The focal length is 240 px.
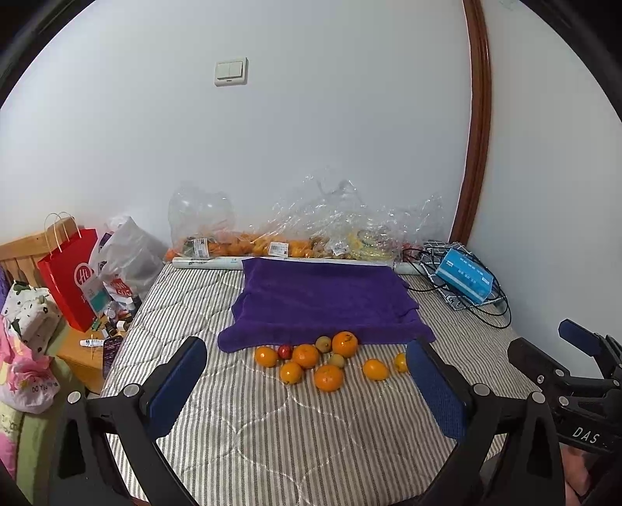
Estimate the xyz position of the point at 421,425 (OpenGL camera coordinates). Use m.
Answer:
(0.170, -0.230, -0.266)

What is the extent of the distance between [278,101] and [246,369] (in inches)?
24.81

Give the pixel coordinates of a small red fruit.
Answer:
[284,351]

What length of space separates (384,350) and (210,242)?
1.665 ft

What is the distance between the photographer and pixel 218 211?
520 millimetres

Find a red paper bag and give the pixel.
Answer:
[72, 276]

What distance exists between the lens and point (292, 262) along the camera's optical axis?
1.846 ft

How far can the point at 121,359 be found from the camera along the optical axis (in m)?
0.312

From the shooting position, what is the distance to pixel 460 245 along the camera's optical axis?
73.0cm

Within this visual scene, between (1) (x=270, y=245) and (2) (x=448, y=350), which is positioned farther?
(1) (x=270, y=245)

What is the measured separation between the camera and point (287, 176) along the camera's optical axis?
63.4cm

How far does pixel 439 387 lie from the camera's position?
73 millimetres

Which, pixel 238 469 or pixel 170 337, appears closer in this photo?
pixel 238 469

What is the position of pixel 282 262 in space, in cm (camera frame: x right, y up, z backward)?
(-5.7, 1.5, -56.0)

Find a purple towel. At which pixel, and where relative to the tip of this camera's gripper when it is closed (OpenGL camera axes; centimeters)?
[326,295], offset (4.4, -2.2, -38.7)

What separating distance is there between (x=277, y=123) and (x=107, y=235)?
0.598m

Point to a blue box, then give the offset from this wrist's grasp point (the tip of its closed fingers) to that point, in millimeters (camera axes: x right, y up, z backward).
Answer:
(464, 280), offset (402, 6, -380)

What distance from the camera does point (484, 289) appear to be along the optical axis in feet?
1.549

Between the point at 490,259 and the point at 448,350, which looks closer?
the point at 448,350

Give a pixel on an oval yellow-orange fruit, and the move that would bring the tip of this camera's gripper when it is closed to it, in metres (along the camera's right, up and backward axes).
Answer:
[376, 369], offset (0.107, -0.119, -0.204)

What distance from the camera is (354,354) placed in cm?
37.2

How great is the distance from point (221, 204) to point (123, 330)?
489 mm
